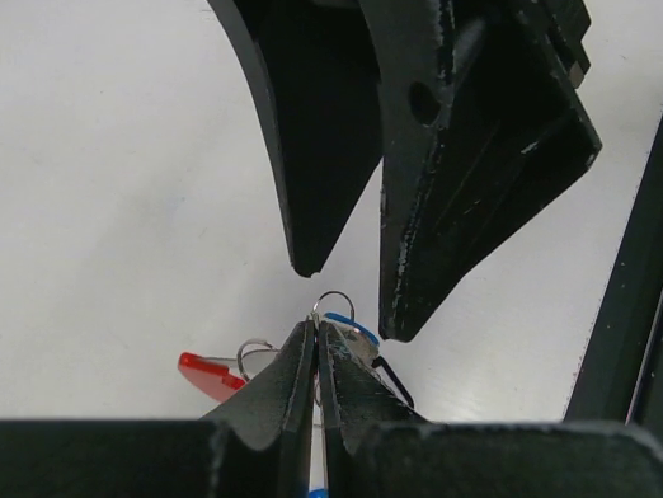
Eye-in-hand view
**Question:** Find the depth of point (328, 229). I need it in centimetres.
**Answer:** approx. 15.9 cm

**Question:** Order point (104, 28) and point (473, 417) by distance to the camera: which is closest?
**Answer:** point (473, 417)

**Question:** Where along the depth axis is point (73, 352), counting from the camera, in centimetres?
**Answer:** approx. 32.5 cm

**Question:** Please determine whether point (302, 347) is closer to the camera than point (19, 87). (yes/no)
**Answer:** yes

